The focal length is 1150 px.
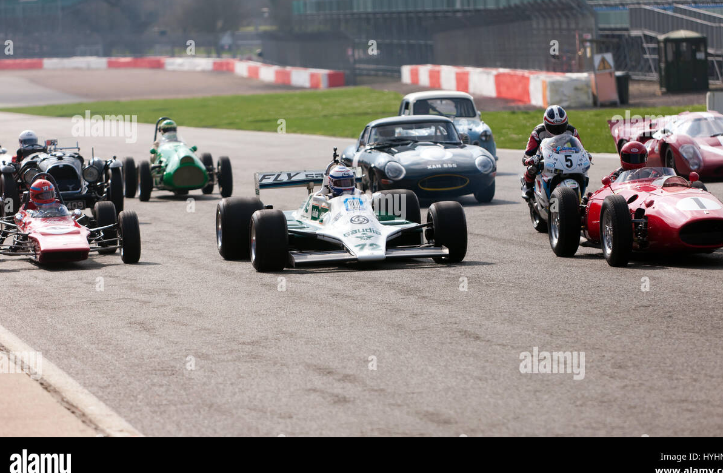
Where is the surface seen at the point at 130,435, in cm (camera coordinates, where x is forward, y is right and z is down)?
(647, -130, 112)

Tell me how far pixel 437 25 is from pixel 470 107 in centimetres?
3972

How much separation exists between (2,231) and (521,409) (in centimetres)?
927

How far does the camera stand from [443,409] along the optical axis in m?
6.92

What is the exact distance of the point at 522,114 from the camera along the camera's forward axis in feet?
117

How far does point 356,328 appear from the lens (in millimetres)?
9253

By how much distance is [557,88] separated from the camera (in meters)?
37.3

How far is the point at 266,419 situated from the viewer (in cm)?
679

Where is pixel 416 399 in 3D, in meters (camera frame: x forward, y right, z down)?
(7.16, 0.34, 1.02)

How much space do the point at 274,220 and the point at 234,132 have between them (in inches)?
1008

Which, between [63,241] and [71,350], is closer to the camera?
[71,350]

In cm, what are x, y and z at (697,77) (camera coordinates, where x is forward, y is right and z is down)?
(3953, 1161, -548)

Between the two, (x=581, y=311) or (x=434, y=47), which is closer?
(x=581, y=311)

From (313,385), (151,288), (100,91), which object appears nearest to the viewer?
(313,385)

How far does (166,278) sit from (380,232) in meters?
2.32

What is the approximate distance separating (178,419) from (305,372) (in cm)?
128

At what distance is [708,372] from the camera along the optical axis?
756 centimetres

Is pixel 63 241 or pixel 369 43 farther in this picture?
pixel 369 43

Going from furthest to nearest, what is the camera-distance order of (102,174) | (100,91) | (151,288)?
(100,91) → (102,174) → (151,288)

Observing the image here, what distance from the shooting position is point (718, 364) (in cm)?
776

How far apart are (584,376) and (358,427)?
1.78 m

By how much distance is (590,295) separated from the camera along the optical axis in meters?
10.4

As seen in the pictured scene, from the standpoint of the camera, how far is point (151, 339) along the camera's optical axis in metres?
9.10
